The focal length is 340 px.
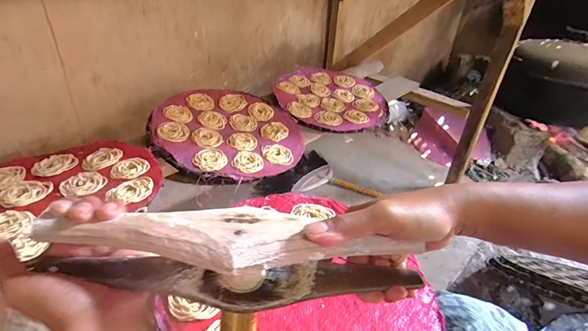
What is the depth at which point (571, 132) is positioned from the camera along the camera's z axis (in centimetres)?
151.1

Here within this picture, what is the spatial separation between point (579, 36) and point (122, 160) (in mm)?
1736

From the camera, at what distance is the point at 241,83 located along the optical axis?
118.5cm

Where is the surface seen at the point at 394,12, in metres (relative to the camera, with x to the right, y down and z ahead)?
(0.463, -0.704, 1.546)

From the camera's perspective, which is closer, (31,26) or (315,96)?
(31,26)

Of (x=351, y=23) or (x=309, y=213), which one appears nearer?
(x=309, y=213)

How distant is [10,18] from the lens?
72.0 cm

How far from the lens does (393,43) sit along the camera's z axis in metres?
1.694

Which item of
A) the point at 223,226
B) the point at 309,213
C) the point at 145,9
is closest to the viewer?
the point at 223,226

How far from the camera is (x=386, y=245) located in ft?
0.864

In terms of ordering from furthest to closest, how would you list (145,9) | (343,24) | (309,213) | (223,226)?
(343,24)
(145,9)
(309,213)
(223,226)

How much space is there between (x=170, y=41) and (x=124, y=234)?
0.855 m

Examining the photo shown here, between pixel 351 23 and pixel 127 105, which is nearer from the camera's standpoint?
pixel 127 105

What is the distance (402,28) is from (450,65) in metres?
0.797

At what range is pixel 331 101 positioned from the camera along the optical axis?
1.015 meters

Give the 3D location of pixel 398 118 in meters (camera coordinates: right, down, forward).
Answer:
(0.522, -0.236, 1.671)

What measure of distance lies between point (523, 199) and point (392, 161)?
119.1cm

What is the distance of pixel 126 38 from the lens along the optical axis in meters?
0.886

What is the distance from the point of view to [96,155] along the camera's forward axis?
0.655 metres

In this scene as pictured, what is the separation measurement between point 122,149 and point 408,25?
38.99 inches

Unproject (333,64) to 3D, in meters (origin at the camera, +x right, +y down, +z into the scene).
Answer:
(0.163, -0.421, 1.404)

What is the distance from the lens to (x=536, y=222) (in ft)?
0.876

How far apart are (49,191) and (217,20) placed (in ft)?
2.256
